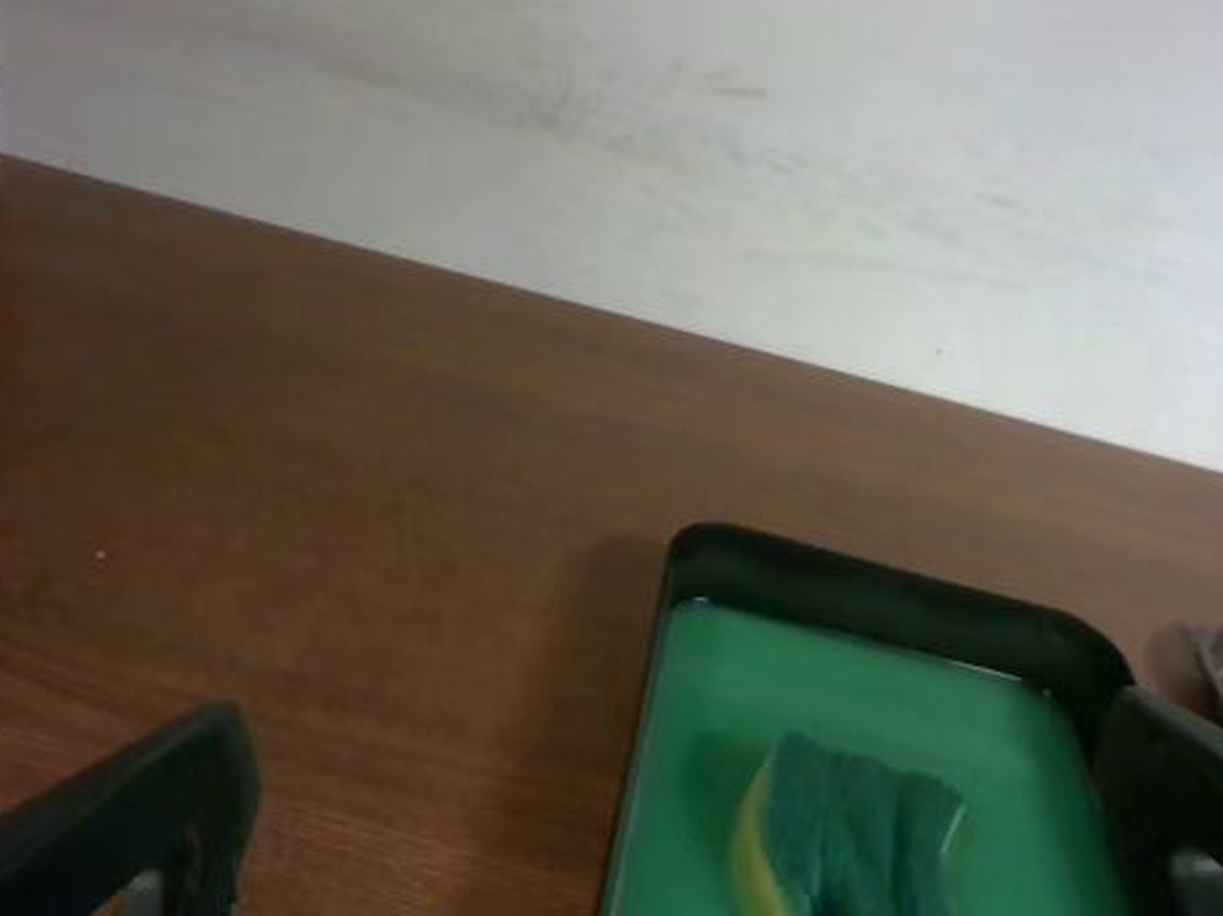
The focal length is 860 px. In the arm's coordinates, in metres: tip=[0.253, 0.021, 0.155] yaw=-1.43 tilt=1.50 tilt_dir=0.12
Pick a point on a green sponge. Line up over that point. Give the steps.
Green sponge: pixel (844, 821)
Spot straight below the gripper: below the picture
Offset right in the picture ≈ 0.083 m
Offset up in the picture ≈ 0.099 m
Picture right, in the arm's axes = (cos(yaw), sin(yaw)) = (cos(-1.43), sin(-1.43)) = (0.140, -0.990)
Picture up, in the arm's axes = (-sin(yaw), cos(yaw)) = (0.990, 0.140)
Move = offset right * picture right + offset up * picture up = 0.083 * (0.140, -0.990) + 0.099 * (0.990, 0.140) = (0.110, -0.068) m
New position = tip + move = (0.253, 0.021) + (0.110, -0.068) = (0.363, -0.047) m
Length of the move = sqrt(0.110^2 + (-0.068)^2) = 0.129 m
Lined up already (within 0.02 m)? 0.129 >= 0.02, so no
